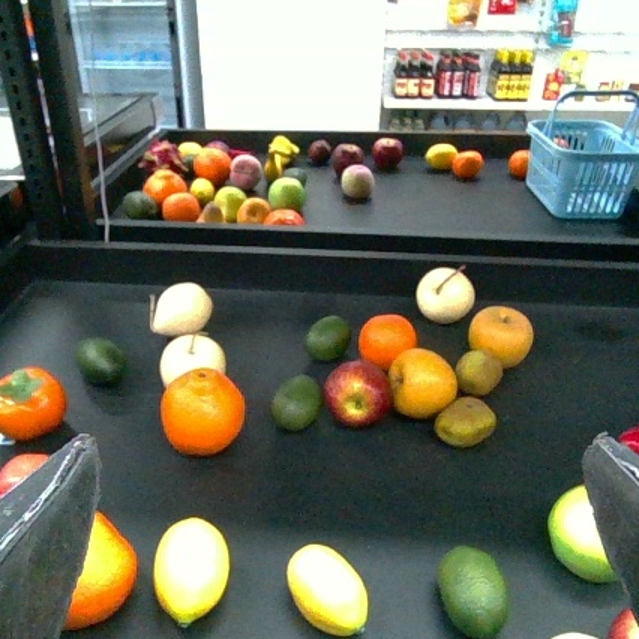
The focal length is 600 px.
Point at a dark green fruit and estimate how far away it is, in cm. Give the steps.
Position in the image: (296, 404)
Edge pixels: (297, 375), (297, 429)
Span in pixels = 429 − 375 = 54 px
True span ≈ 7.0 cm
Depth = focal length × true span / span in pixels = 600 × 7.0 / 54 = 77.8 cm
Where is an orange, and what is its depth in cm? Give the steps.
Position in the image: (203, 404)
Edge pixels: (203, 368), (203, 455)
Span in pixels = 455 − 368 = 87 px
True span ≈ 10.0 cm
Depth = focal length × true span / span in pixels = 600 × 10.0 / 87 = 69.0 cm
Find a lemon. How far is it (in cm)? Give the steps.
Position in the image: (192, 564)
Edge pixels: (191, 518), (191, 623)
Span in pixels = 623 − 518 = 105 px
True span ≈ 8.9 cm
Depth = focal length × true span / span in pixels = 600 × 8.9 / 105 = 50.9 cm
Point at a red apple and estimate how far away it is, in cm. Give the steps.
Position in the image: (356, 386)
Edge pixels: (325, 401), (389, 385)
Span in pixels = √((389 − 325)² + (401 − 385)²) = 66 px
True span ≈ 8.2 cm
Depth = focal length × true span / span in pixels = 600 × 8.2 / 66 = 74.5 cm
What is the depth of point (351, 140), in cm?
192.3
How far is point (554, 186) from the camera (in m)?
1.430
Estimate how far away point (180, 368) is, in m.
0.755
